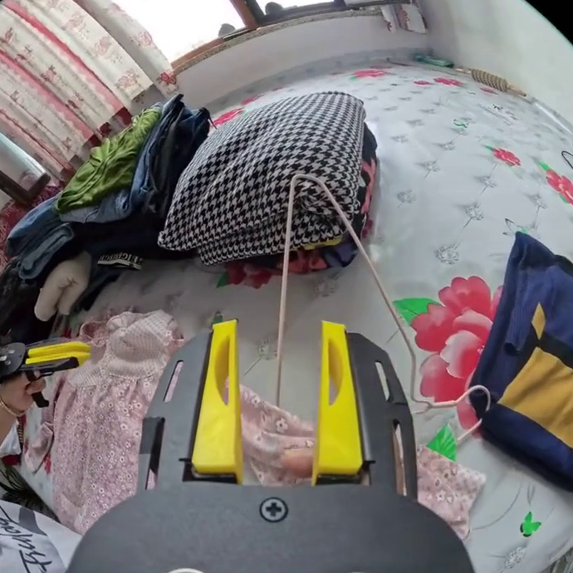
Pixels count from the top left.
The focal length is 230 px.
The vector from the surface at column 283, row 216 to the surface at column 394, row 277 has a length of 6.3 inches.
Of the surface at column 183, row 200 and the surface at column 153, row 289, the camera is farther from the surface at column 153, row 289.
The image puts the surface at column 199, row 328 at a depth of 14.0 inches.
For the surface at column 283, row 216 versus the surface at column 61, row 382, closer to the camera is the surface at column 283, row 216.
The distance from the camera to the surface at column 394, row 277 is 11.5 inches.
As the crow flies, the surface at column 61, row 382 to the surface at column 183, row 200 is 24.9 inches.
